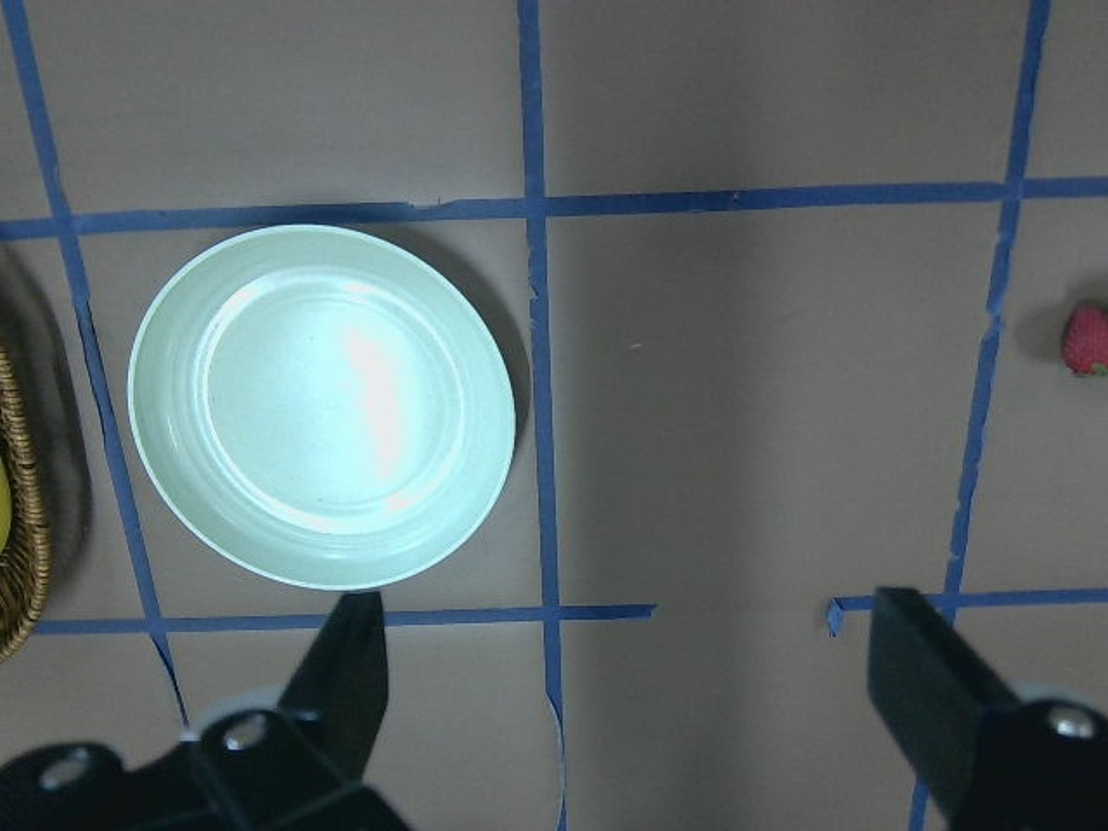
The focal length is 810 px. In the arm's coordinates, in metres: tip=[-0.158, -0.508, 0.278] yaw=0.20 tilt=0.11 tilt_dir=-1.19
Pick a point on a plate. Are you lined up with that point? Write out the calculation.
Plate: pixel (321, 390)
Going straight down, the gripper lands at: (589, 322)
Offset right in the image: about -0.143 m
Offset up in the image: about -0.032 m
Image right, in the arm's axes = (cos(yaw), sin(yaw)) = (cos(0.20), sin(0.20)) = (0.980, 0.199)
Image up, in the arm's axes = (-sin(yaw), cos(yaw)) = (-0.199, 0.980)
Move = offset right * image right + offset up * image up = -0.143 * (0.980, 0.199) + (-0.032) * (-0.199, 0.980) = (-0.134, -0.060) m
Goal = tip + move = (-0.158, -0.508) + (-0.134, -0.060) = (-0.292, -0.568) m
Distance to move = sqrt((-0.134)^2 + (-0.060)^2) = 0.147 m
Lined up (within 0.02 m)? 0.147 >= 0.02, so no
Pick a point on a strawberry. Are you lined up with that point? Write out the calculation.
Strawberry: pixel (1079, 329)
Going straight down, the gripper lands at: (589, 322)
Offset right in the image: about 0.249 m
Offset up in the image: about -0.008 m
Image right, in the arm's axes = (cos(yaw), sin(yaw)) = (cos(0.20), sin(0.20)) = (0.980, 0.199)
Image up, in the arm's axes = (-sin(yaw), cos(yaw)) = (-0.199, 0.980)
Move = offset right * image right + offset up * image up = 0.249 * (0.980, 0.199) + (-0.008) * (-0.199, 0.980) = (0.246, 0.042) m
Goal = tip + move = (-0.158, -0.508) + (0.246, 0.042) = (0.088, -0.466) m
Distance to move = sqrt(0.246^2 + 0.042^2) = 0.250 m
Lined up (within 0.02 m)? 0.250 >= 0.02, so no
